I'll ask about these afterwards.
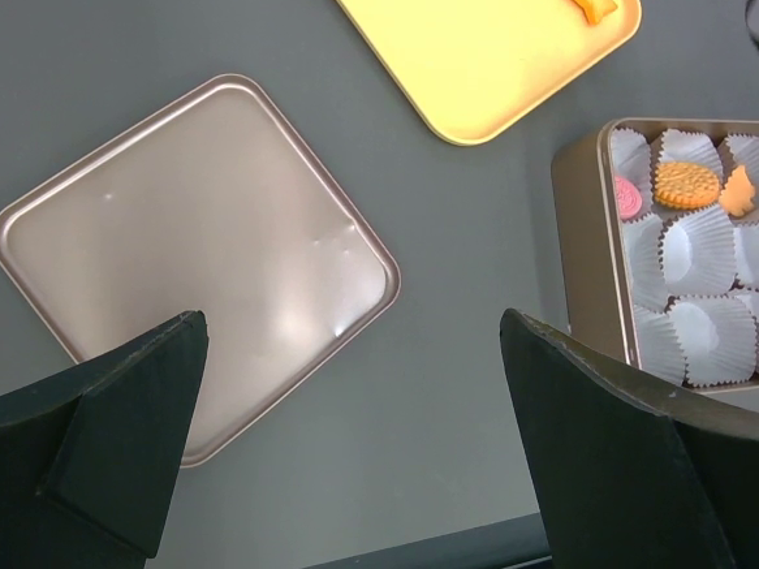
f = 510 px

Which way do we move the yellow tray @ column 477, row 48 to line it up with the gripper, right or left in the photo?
left
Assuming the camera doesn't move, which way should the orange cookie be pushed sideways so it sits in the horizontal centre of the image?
left
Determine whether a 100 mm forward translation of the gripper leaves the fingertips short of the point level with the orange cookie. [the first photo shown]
Yes
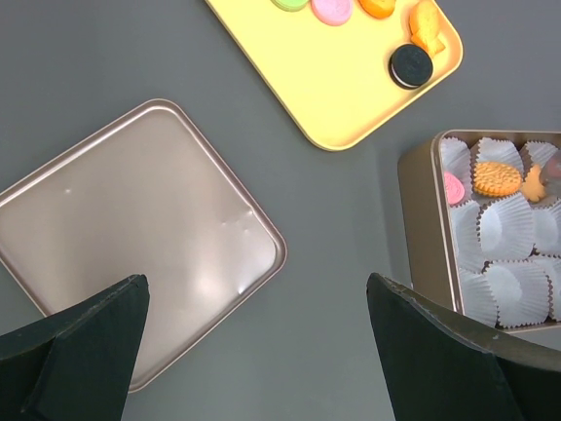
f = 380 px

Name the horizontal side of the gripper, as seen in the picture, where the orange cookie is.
right
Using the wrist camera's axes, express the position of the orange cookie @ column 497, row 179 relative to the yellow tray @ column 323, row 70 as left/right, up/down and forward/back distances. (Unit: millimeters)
172 right / 110 down / 4 back
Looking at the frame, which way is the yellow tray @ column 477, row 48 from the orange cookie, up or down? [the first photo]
up
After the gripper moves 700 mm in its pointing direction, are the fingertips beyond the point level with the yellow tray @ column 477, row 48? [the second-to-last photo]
Yes
